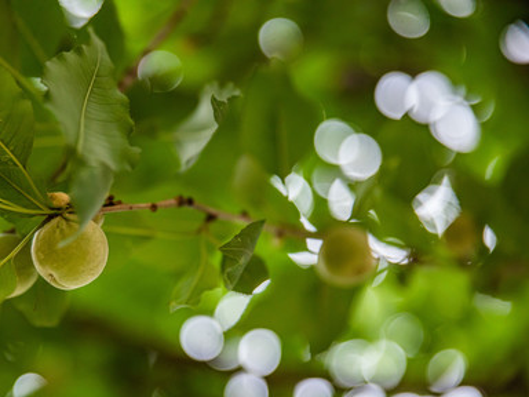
the unripe green peach at [70, 254] how wide
Report lengths in m. Answer: 0.028
I want to know how far the dark green leaf at [91, 119] is from the camera. Report lengths in m. Answer: 0.340
How far away from the viewer does the unripe green peach at [70, 254] sit? Report lengths in m. Answer: 0.364
